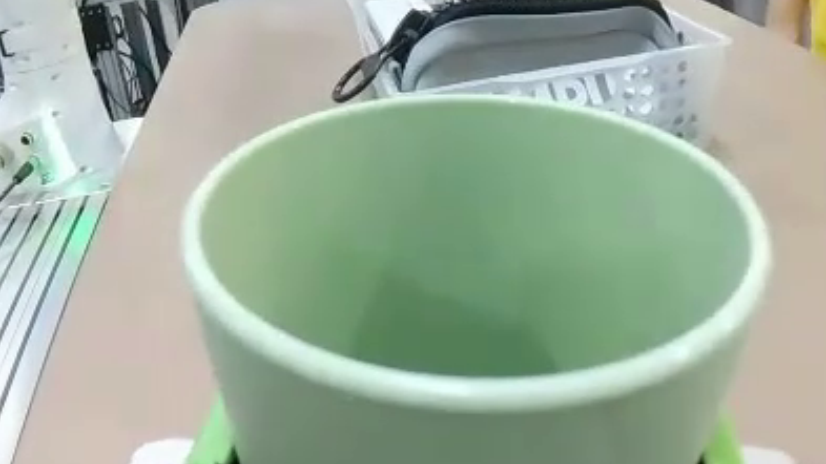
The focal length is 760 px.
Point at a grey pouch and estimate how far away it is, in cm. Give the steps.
Position in the image: (484, 34)
Opposite edges: (375, 53), (661, 5)
Apparent size = sqrt((661 - 375)**2 + (53 - 5)**2) = 290 px
Real size ~ 18.7 cm
Distance from the camera = focal length * real size / apparent size = 760 * 18.7 / 290 = 49.0 cm
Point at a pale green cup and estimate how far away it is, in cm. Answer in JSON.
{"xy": [478, 305], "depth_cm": 14.3}
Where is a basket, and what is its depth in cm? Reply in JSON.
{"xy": [661, 87], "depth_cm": 44.4}
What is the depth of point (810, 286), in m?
0.329
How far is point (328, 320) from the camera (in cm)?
13.5
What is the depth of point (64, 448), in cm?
28.5
